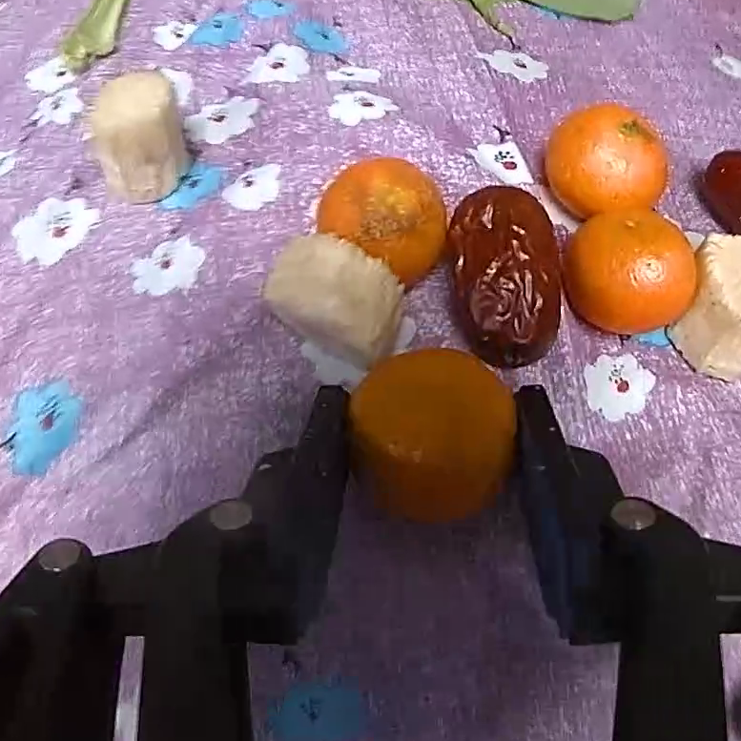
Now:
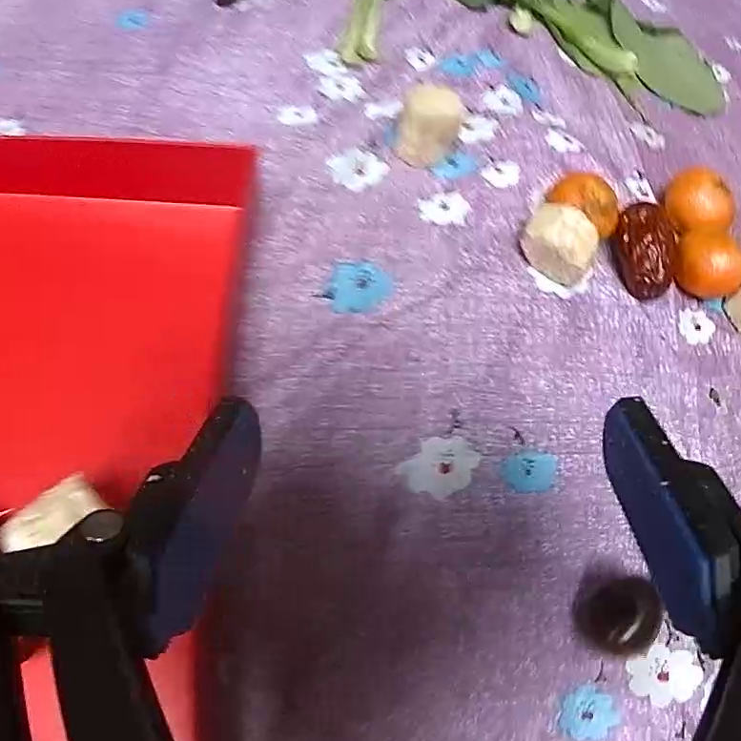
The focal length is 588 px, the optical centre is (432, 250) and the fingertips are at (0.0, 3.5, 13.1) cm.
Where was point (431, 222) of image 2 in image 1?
[147, 295]
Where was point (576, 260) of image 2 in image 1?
[346, 332]
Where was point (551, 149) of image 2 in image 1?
[336, 126]
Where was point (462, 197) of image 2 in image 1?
[192, 242]
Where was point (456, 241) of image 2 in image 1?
[181, 321]
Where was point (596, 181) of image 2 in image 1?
[391, 173]
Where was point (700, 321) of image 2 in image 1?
[627, 374]
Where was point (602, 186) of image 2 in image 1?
[403, 180]
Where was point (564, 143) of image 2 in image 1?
[359, 111]
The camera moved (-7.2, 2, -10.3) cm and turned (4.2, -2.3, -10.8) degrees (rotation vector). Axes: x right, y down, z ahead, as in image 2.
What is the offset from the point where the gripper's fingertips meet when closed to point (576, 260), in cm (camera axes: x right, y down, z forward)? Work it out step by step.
Match in image 1: (346, 332)
Lens distortion: small
With the camera's turn undone = (346, 332) rotated by (-4.2, 2.3, 10.8) degrees = (351, 360)
Disparity in x = 351 − 576 = -225 px
Pixels from centre = 351 − 432 = -81 px
Depth = (focal length × move right − pixels from centre × move ahead) ÷ disparity = (588 × (-7.2) − (-81) × (-10.3)) ÷ (-225) = (-4233.6 − 834.3) ÷ (-225) = -5067.9 ÷ (-225) = 22.5 cm
Right of the camera = (x − centre x) × depth ÷ focal length = (576 − 432) × 22.5 ÷ 588 = 5.5 cm
Down from the camera = (y − centre y) × depth ÷ focal length = (260 − 250) × 22.5 ÷ 588 = 0.4 cm
From the fingertips = (right, down, depth) − fingertips = (5.5, 0.4, 22.5) − (0.0, 3.5, 13.1) = (5.5, -3.1, 9.4) cm
Between the fingers? no
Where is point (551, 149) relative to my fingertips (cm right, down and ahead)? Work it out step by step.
Match in image 1: (336, 126)
Lens distortion: small
With the camera's turn undone = (336, 126) rotated by (-4.2, 2.3, 10.8) degrees = (382, 157)
Disparity in x = 382 − 551 = -169 px
Pixels from centre = 382 − 432 = -50 px
Depth = (focal length × move right − pixels from centre × move ahead) ÷ disparity = (588 × (-7.2) − (-50) × (-10.3)) ÷ (-169) = (-4233.6 − 515) ÷ (-169) = -4748.6 ÷ (-169) = 28.1 cm
Right of the camera ≈ 5.8 cm
Down from the camera ≈ -4.9 cm
From the fingertips = (right, down, depth) − fingertips = (5.8, -4.9, 28.1) − (0.0, 3.5, 13.1) = (5.8, -8.4, 15.0) cm
Between the fingers? no
